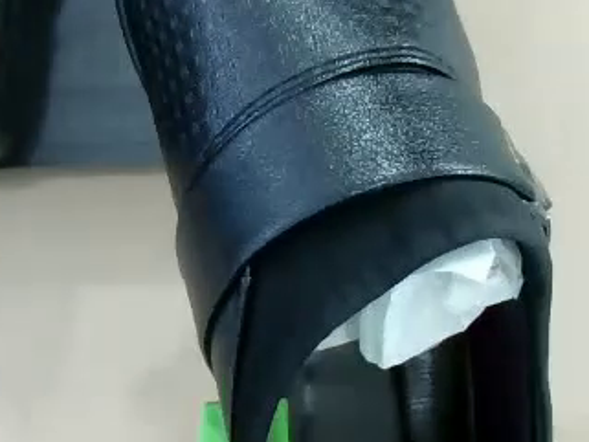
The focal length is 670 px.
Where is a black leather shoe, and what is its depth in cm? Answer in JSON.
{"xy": [336, 153], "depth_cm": 10.3}
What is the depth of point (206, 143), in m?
0.116
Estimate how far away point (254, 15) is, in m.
0.115
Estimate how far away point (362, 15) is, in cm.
11.3
